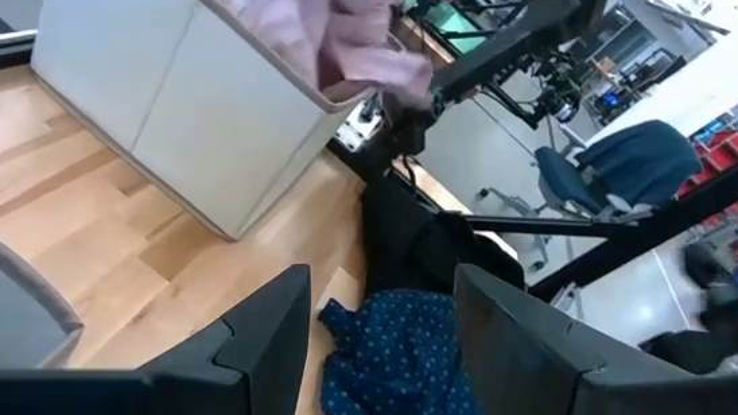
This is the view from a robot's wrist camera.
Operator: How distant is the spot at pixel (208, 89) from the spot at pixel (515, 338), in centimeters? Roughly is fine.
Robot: Around 38 centimeters.
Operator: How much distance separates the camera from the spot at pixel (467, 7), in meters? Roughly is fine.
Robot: It's roughly 1.95 meters from the lens.
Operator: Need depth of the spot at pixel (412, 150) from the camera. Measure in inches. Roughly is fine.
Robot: I'd estimate 27 inches.
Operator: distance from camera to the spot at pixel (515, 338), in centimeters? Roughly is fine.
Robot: That's 8 centimeters.
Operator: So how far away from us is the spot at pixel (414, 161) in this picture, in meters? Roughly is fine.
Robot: The depth is 0.86 meters.
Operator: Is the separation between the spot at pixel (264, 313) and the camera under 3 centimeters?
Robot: No
